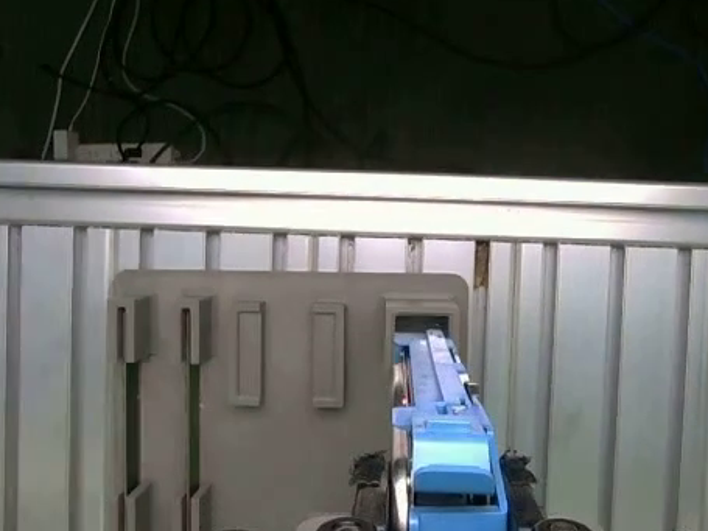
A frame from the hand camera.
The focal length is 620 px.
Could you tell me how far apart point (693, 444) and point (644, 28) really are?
The straight-line distance between point (693, 444) and point (644, 28) is 102.7 centimeters.
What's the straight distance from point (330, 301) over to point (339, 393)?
The distance of point (330, 301) from point (339, 393) is about 5.2 centimeters.
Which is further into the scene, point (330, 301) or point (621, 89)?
Of point (330, 301) and point (621, 89), the one with the larger depth is point (621, 89).
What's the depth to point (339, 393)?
The distance between the lens and point (339, 393) is 35.2 centimeters.
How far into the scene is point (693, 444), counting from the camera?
The depth of point (693, 444) is 35.5 centimeters.
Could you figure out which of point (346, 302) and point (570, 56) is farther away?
From the camera's viewpoint, the farther of point (346, 302) and point (570, 56) is point (570, 56).
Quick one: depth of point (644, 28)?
Measured from the camera, point (644, 28) is 113.4 centimeters away.
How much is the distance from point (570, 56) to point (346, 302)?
A straight line from point (570, 56) to point (346, 302) would be 99.5 centimeters long.
